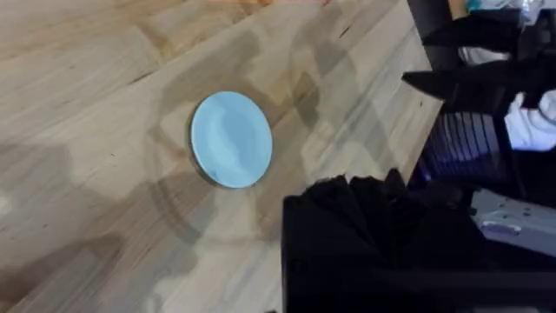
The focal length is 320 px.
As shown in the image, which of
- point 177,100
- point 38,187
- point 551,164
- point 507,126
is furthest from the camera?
point 551,164

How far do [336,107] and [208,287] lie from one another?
0.351m

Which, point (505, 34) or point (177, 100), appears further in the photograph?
point (505, 34)

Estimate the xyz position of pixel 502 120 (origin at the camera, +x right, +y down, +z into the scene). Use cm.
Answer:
(85.3, -14.7, 118.7)

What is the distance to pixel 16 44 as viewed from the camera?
25.0cm

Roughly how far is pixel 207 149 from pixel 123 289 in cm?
15.5

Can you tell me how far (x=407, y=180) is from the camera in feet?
2.260

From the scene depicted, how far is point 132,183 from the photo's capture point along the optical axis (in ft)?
0.969

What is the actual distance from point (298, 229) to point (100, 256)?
0.680 feet

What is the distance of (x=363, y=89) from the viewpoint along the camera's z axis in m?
0.606

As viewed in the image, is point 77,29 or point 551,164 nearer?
point 77,29

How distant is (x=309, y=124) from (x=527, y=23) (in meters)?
0.281

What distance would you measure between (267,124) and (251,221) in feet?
0.409

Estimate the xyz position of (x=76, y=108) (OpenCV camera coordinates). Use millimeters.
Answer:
(-172, -44, 272)

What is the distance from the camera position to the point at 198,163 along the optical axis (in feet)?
1.129

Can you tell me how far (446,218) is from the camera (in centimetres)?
15.2

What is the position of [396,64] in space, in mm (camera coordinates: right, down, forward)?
(275, -215, 719)

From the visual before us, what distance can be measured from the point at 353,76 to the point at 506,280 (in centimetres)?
52.5

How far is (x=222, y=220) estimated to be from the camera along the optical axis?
1.171ft

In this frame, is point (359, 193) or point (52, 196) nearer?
point (359, 193)

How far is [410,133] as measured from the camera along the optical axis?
727 mm

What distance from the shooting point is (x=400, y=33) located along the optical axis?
0.754 m

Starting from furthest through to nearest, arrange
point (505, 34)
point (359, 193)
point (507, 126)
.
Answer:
point (507, 126) > point (505, 34) > point (359, 193)
